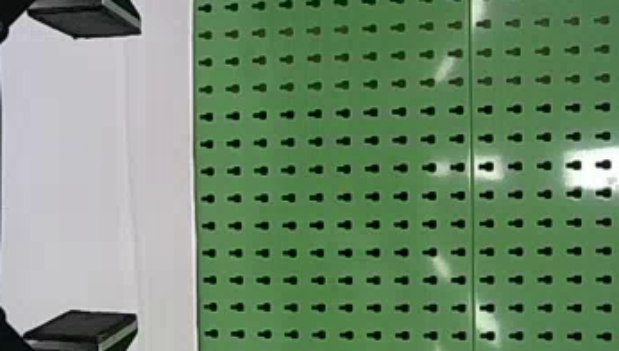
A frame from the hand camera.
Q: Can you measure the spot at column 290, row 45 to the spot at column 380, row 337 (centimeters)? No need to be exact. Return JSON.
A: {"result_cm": 55}
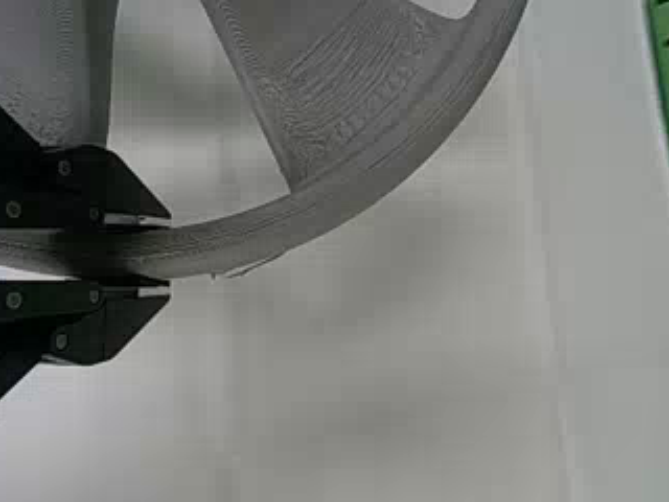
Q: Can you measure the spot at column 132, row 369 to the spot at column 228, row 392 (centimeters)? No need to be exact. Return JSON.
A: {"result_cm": 7}
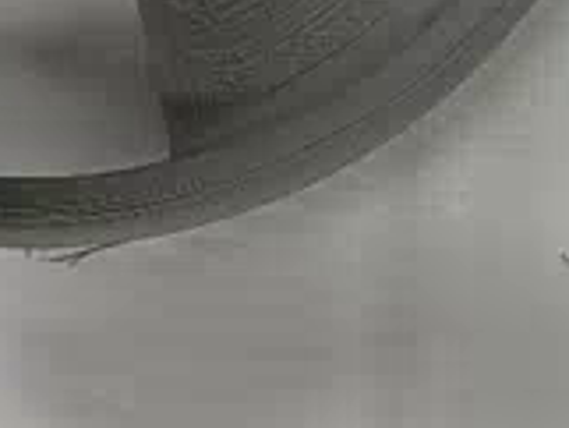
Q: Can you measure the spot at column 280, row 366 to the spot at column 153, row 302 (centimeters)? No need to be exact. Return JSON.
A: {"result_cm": 4}
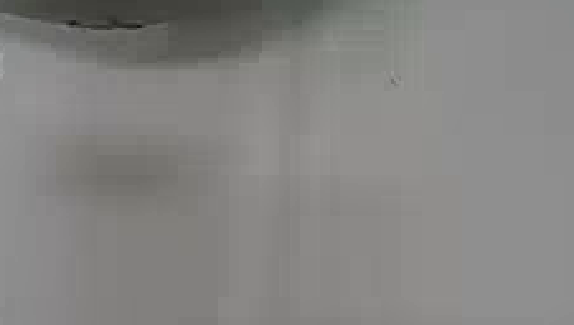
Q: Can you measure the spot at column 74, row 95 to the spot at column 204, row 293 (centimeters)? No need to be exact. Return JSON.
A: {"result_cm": 10}
